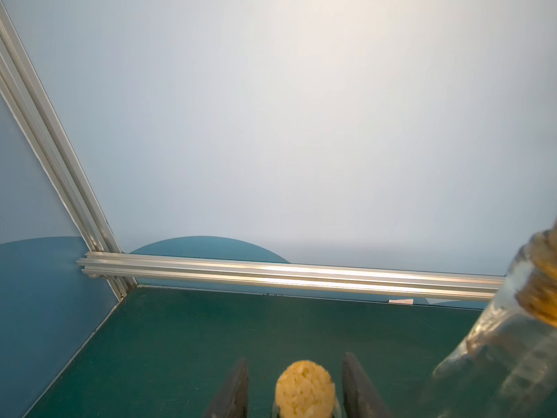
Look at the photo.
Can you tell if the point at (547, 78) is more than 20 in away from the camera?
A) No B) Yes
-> A) No
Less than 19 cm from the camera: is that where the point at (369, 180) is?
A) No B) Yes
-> A) No
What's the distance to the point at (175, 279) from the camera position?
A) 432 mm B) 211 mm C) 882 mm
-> A) 432 mm
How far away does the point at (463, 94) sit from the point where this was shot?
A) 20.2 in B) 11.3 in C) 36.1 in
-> B) 11.3 in
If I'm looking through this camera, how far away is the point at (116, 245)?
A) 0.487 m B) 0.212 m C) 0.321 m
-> A) 0.487 m
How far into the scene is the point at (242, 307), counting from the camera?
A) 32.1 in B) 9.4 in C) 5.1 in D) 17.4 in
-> D) 17.4 in
